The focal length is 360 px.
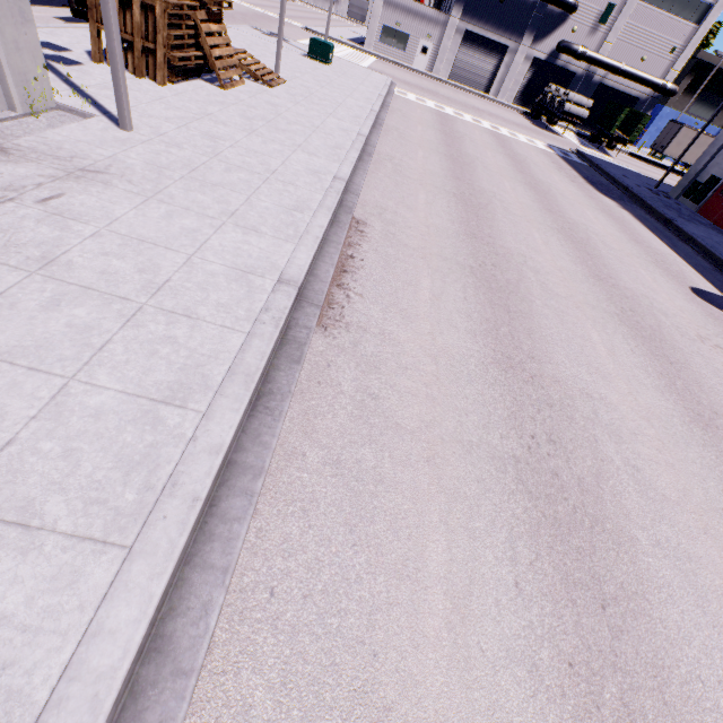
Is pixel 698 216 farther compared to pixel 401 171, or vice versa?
pixel 698 216

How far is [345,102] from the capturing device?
1600 cm

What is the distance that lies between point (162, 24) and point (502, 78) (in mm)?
43839

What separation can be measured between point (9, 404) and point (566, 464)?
600cm

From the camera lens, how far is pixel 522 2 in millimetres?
36438

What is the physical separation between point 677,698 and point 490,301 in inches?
233

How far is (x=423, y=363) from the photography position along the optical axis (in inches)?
212

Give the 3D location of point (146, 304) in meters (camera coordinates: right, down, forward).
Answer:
(-2.56, -0.68, 4.30)

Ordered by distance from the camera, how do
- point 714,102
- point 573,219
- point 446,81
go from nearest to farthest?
point 573,219
point 446,81
point 714,102

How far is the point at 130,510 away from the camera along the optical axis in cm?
278

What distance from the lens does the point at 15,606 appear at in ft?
7.36

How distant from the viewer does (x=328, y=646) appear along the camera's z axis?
2.74 meters

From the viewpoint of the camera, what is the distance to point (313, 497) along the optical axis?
3.51 metres

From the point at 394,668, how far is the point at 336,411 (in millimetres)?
2397

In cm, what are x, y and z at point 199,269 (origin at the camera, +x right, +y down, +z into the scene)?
(-226, -128, 504)

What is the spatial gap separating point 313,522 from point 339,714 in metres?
1.31

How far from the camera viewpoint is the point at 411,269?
24.1 feet

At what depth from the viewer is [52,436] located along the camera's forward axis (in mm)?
2988

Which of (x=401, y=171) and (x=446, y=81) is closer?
(x=401, y=171)

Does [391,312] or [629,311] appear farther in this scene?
[629,311]

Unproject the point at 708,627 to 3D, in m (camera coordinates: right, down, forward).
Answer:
(3.56, 2.72, 3.70)

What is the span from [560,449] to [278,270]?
480 cm

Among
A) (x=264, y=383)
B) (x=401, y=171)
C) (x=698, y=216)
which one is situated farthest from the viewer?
(x=698, y=216)
